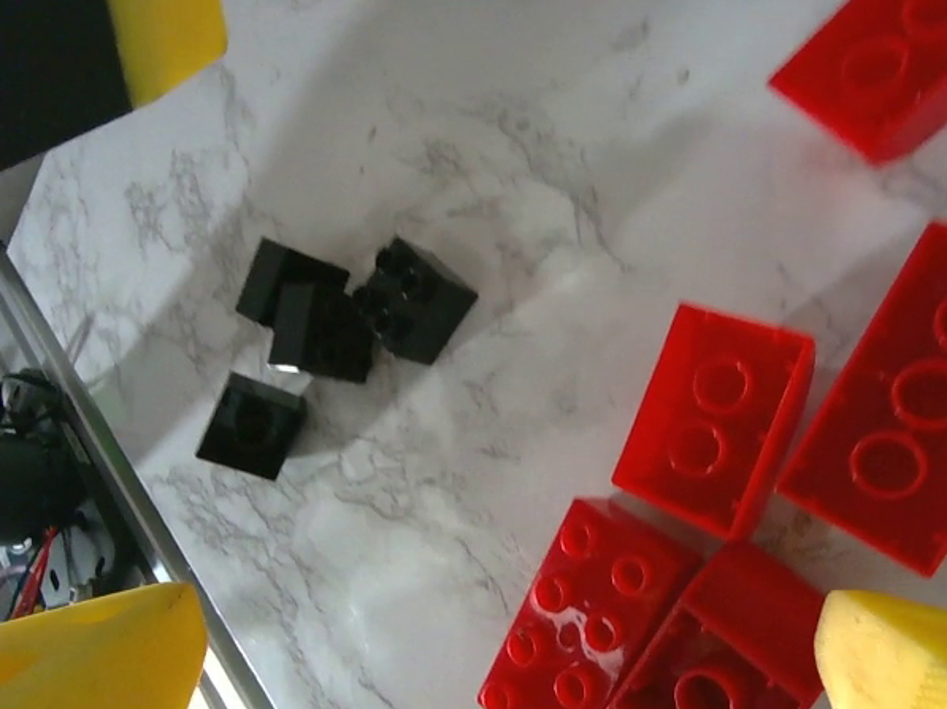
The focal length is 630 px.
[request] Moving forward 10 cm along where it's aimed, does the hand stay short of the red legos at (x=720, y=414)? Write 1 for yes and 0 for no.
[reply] 0
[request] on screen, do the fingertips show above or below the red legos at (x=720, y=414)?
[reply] below
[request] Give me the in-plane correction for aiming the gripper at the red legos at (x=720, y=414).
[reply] 4.8 cm right, 0.4 cm up
